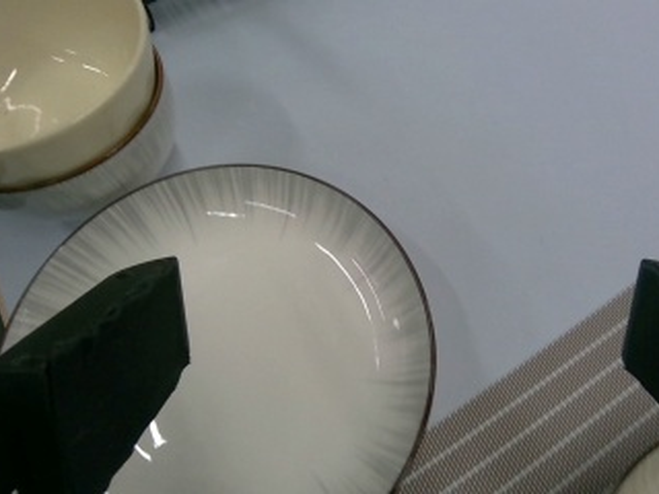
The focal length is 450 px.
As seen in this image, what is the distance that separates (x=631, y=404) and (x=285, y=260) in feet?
0.600

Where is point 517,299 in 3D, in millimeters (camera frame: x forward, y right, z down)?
(229, 100, 28)

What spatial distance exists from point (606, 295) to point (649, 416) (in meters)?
0.061

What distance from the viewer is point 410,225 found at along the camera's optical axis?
0.830 feet

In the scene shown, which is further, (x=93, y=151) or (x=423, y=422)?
(x=93, y=151)

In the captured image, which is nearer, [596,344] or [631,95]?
[596,344]

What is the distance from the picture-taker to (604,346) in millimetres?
216

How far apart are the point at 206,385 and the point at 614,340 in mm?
202

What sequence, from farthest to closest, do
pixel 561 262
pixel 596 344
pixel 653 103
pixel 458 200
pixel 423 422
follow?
pixel 653 103 → pixel 458 200 → pixel 561 262 → pixel 596 344 → pixel 423 422

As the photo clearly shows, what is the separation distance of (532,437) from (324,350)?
0.344 ft

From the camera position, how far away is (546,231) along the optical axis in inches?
9.66

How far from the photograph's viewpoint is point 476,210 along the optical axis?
254 millimetres

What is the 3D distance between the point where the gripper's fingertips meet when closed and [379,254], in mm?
100

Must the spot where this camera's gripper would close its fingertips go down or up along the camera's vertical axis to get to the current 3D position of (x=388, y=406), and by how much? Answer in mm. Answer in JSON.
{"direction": "down", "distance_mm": 62}

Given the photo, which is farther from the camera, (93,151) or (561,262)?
(561,262)

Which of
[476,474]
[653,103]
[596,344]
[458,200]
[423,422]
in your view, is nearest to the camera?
[423,422]

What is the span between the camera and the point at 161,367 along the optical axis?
3.06 inches

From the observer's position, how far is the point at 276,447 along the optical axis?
0.196m

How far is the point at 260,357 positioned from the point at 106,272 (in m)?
0.086

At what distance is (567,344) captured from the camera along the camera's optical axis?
21.7 centimetres

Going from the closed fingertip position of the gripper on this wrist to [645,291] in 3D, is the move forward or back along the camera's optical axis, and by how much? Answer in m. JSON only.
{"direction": "back", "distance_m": 0.038}

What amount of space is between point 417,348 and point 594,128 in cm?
19.8

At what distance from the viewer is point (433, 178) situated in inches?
10.46

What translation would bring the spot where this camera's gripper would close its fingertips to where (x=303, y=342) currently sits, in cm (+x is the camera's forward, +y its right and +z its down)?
(10.4, -2.9, 3.9)

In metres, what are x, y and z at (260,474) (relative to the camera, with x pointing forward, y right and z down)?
(0.191, -0.029, 0.096)

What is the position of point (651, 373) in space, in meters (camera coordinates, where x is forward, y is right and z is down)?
(0.074, 0.056, 0.022)

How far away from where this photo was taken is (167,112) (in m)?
0.233
